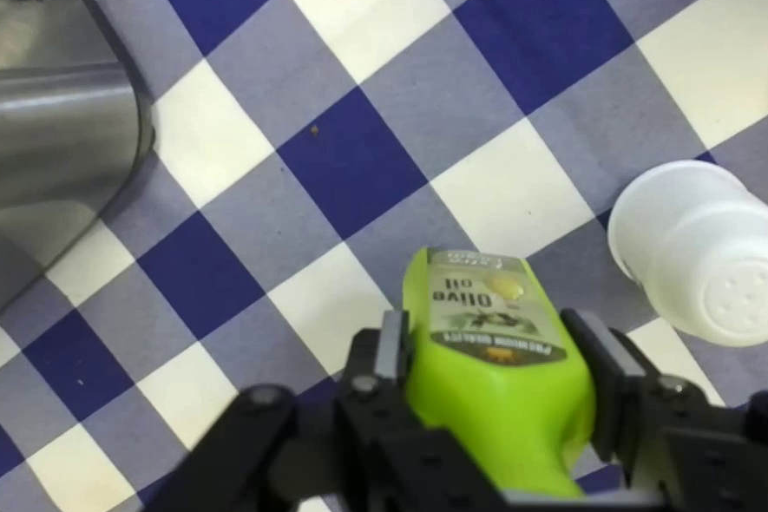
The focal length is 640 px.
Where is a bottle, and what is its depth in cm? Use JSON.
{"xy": [499, 391], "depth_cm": 13.4}
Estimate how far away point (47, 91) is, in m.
0.197
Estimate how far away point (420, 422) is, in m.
0.113
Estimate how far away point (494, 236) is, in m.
0.237
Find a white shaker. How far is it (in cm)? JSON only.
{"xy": [712, 252], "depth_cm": 15.8}
